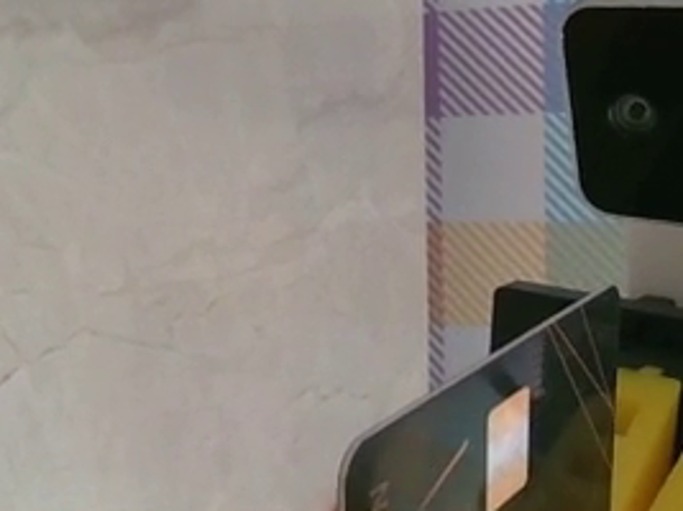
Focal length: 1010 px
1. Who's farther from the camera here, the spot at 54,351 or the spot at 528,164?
The spot at 528,164.
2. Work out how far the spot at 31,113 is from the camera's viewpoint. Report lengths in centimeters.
38.1 centimetres.
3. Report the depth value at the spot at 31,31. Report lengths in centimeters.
38.0 centimetres.
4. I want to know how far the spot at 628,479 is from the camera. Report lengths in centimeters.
14.5 centimetres.
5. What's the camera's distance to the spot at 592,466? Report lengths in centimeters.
12.7 centimetres.
